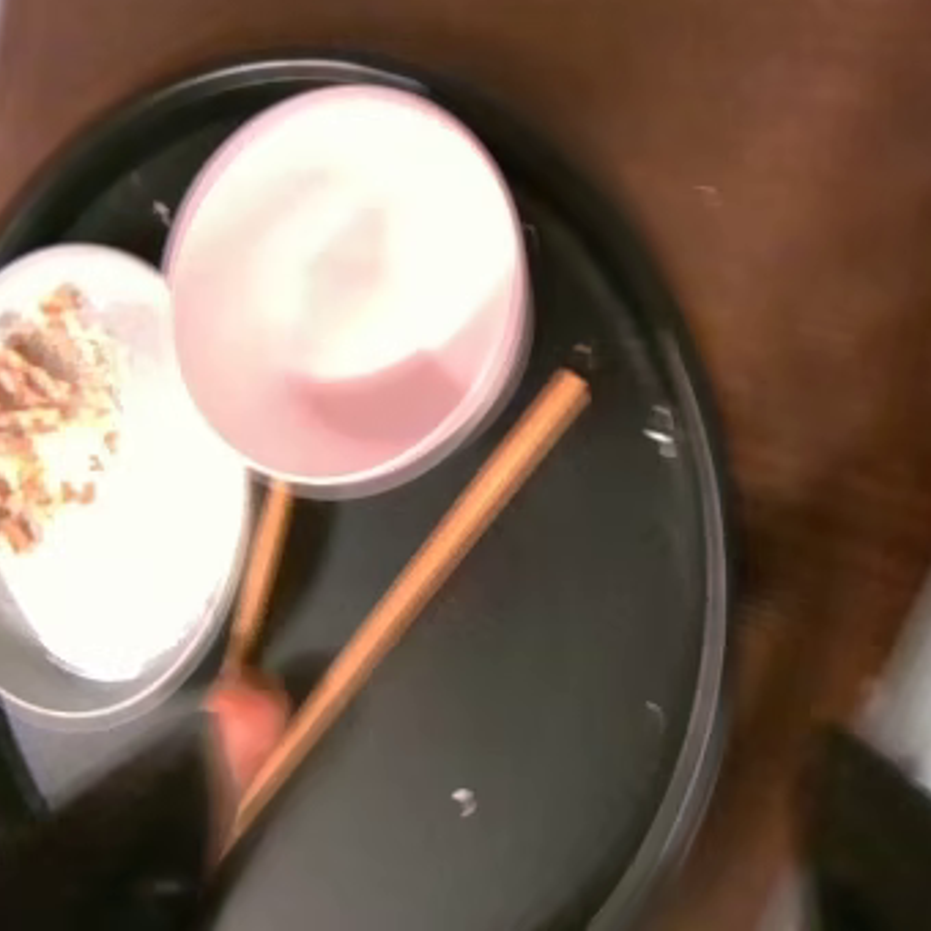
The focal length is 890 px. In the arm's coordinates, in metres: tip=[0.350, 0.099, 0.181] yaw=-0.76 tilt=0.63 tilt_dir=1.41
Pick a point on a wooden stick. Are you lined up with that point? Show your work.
Wooden stick: pixel (532, 439)
Where the gripper would land if lowered straight down: (726, 602)
Error right in the image ≈ -0.063 m
Error up in the image ≈ 0.049 m
Image right, in the arm's axes = (cos(yaw), sin(yaw)) = (cos(-0.76), sin(-0.76)) = (0.725, -0.689)
Image up, in the arm's axes = (-sin(yaw), cos(yaw)) = (0.689, 0.725)
Move = error right × image right + error up × image up = -0.063 × (0.725, -0.689) + 0.049 × (0.689, 0.725) = (-0.012, 0.079) m
Target = tip + move = (0.350, 0.099) + (-0.012, 0.079) = (0.338, 0.178) m
Length of the move = √((-0.012)² + 0.079²) = 0.080 m
Lined up (within 0.02 m)? 0.080 ≥ 0.02, so no
